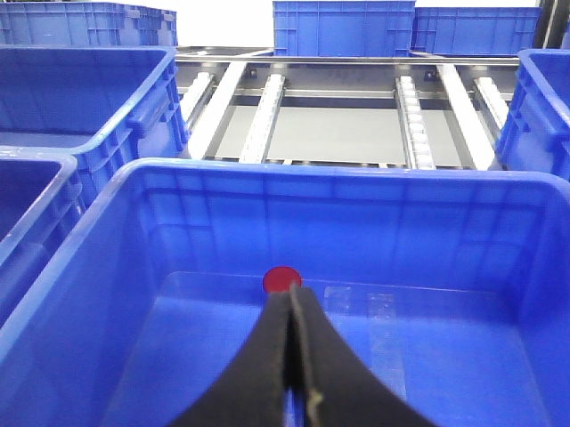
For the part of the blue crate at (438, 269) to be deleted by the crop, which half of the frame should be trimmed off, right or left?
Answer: right
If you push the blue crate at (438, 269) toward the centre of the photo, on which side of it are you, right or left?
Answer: right
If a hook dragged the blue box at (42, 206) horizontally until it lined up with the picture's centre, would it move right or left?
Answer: right
